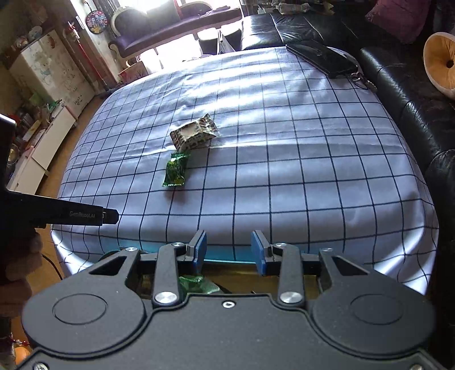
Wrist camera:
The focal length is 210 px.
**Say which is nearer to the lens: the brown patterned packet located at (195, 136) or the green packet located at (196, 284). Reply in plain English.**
Pretty sure it's the green packet.

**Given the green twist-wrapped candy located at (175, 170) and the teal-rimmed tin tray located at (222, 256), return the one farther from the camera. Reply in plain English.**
I'd go with the green twist-wrapped candy.

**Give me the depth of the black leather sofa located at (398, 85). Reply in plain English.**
Looks like 0.623 meters.

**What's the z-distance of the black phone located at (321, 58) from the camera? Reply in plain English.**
0.345 meters from the camera.

